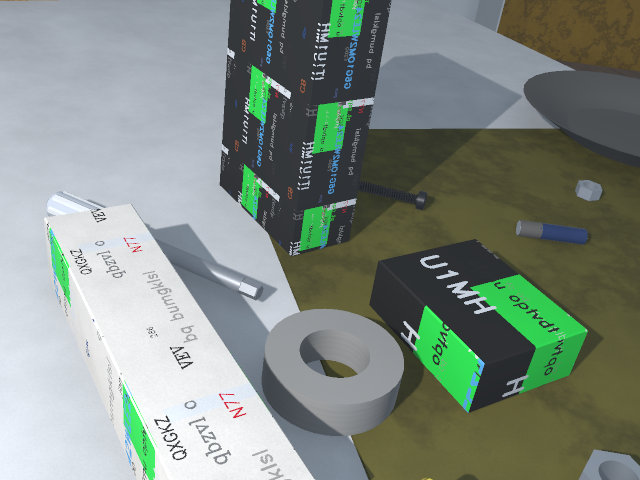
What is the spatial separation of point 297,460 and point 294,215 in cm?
18.0

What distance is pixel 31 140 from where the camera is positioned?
500mm

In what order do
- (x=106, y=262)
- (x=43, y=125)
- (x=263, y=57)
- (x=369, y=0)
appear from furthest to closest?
1. (x=43, y=125)
2. (x=263, y=57)
3. (x=369, y=0)
4. (x=106, y=262)

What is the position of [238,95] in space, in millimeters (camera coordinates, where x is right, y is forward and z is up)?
(-48, 426, 86)

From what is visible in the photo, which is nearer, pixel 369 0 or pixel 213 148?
pixel 369 0

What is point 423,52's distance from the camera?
2.583 feet

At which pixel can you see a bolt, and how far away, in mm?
(394, 194), 481 mm

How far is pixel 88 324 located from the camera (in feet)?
0.993

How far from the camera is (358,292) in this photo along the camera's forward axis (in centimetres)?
39.5

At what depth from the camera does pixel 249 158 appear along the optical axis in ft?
1.415

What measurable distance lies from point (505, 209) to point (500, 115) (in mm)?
186

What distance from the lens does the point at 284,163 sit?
0.398 m

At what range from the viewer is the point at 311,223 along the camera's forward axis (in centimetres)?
41.0

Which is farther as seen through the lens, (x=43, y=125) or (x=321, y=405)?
(x=43, y=125)

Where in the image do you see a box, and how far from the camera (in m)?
(475, 322), 0.335 m

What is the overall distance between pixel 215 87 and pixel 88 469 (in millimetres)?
412

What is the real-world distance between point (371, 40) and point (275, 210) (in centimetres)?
11.3

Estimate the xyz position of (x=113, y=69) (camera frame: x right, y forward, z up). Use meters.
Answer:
(-0.181, 0.630, 0.150)

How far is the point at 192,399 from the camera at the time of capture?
0.862ft
